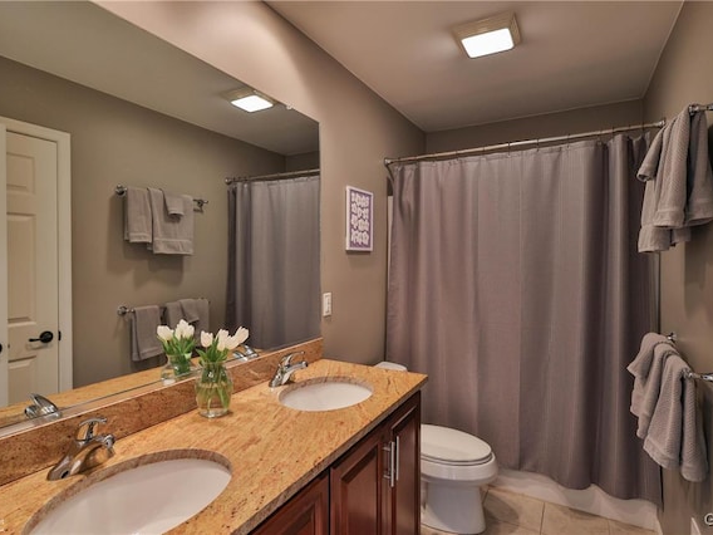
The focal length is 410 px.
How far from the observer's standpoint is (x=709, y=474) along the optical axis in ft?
4.25

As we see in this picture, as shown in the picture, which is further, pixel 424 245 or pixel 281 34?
pixel 424 245

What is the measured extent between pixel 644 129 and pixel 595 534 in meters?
2.16

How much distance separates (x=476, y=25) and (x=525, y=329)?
61.8 inches

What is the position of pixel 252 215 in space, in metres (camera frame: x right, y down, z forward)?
(-0.44, -0.22, 1.70)

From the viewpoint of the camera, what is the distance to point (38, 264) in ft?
3.33

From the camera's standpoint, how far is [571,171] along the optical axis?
2.20 m

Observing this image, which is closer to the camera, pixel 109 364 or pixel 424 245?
pixel 109 364

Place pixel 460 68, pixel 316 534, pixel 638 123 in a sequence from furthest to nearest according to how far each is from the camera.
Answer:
pixel 638 123
pixel 460 68
pixel 316 534

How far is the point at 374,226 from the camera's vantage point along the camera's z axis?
8.36 feet

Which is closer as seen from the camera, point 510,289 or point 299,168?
point 299,168

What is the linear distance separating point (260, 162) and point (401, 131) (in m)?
1.46

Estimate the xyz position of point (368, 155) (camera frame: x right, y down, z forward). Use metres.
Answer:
(0.07, -0.68, 2.45)

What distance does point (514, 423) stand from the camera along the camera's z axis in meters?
2.35

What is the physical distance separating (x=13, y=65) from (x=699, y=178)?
6.17ft

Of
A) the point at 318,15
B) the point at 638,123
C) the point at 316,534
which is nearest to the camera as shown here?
the point at 316,534

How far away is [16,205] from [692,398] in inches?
77.3

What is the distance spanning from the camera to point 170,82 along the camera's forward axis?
136 centimetres

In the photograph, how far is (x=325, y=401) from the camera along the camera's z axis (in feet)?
5.71

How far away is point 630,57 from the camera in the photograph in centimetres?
213

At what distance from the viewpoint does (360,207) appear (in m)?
2.34

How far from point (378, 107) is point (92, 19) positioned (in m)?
1.74

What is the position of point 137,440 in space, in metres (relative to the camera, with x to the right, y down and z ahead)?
(-0.61, 0.48, 1.12)
